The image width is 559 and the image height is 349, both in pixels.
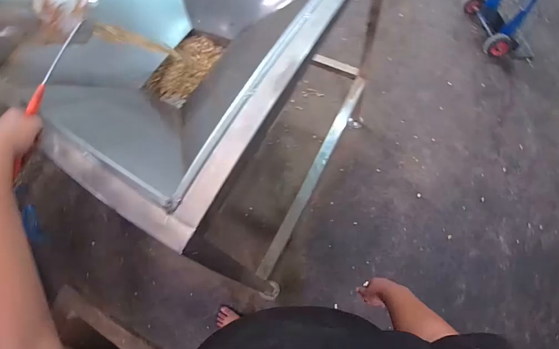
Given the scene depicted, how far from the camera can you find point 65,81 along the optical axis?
102.9 centimetres

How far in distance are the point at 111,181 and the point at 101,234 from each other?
3.576 ft

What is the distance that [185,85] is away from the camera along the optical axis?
1070 millimetres

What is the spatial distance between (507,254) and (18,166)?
1727 millimetres

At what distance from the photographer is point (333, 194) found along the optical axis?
1533mm

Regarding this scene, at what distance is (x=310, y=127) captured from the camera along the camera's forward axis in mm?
1644

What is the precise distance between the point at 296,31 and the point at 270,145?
1.028 metres

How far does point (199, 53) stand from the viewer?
3.432ft

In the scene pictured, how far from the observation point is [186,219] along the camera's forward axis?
435 millimetres

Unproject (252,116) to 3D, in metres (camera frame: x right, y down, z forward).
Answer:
(-0.040, -0.084, 0.493)

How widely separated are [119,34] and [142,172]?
0.460 metres

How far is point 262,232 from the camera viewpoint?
4.744 ft

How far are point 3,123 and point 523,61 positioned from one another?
2377mm

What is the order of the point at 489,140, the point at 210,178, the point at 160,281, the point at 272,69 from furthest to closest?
the point at 489,140 > the point at 160,281 > the point at 272,69 > the point at 210,178

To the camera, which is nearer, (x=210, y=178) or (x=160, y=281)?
(x=210, y=178)

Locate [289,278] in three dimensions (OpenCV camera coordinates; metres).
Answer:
(0.040, 0.435, 1.388)

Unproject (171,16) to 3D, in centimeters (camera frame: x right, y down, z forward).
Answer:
(-37.5, -52.5, 103.2)

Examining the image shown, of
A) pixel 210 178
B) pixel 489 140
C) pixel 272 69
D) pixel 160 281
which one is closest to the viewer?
pixel 210 178

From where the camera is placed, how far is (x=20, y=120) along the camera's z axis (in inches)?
13.80

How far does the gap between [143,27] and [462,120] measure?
1.562 meters

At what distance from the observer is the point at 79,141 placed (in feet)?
1.692

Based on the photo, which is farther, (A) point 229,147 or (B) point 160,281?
(B) point 160,281
